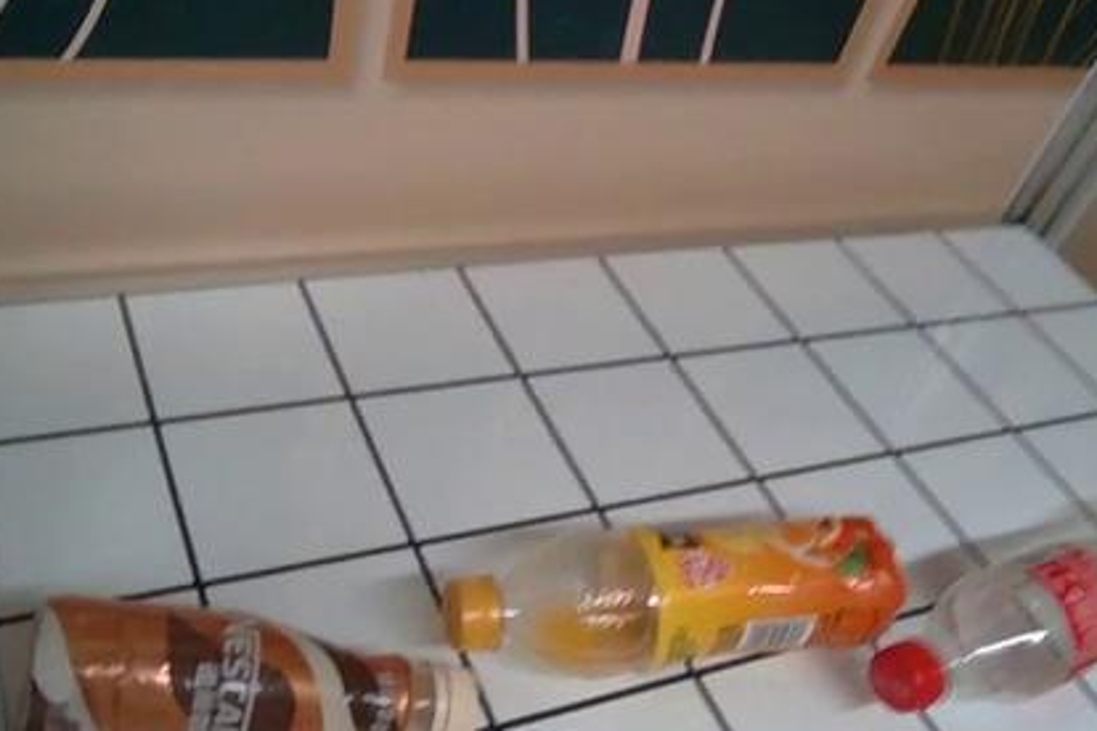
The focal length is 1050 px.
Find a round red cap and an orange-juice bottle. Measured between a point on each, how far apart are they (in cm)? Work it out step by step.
Round red cap: at (907, 676), depth ≈ 44.9 cm
Orange-juice bottle: at (613, 599), depth ≈ 42.5 cm
Difference across the image ≈ 13.4 cm
Depth difference = 44.9 - 42.5 = 2.4 cm
Total distance = sqrt(difference across the image^2 + depth difference^2) = sqrt(13.4^2 + 2.4^2) = 13.6 cm
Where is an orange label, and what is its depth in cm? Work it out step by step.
Location: (796, 584)
Opposite edges: (767, 522), (779, 649)
Size in the image = sqrt((779 - 767)^2 + (649 - 522)^2) = 128 px
Real size ≈ 5.5 cm
Depth = focal length * real size / size in the image = 1050 * 5.5 / 128 = 45.1 cm
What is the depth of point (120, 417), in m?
0.508
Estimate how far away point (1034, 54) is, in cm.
75.9
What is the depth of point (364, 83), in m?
0.573
